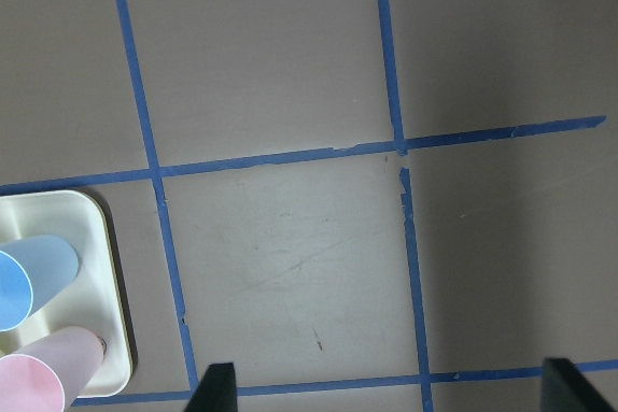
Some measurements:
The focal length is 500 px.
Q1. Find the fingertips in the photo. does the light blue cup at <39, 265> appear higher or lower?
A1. higher

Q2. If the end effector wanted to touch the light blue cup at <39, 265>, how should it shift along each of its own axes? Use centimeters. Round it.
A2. left by 29 cm; down by 4 cm; forward by 28 cm

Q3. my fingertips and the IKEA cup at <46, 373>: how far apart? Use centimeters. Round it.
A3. ~44 cm

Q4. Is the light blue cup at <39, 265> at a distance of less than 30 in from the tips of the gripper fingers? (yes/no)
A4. yes

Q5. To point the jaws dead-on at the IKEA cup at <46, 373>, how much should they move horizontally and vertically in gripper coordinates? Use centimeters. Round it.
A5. left by 30 cm; down by 15 cm

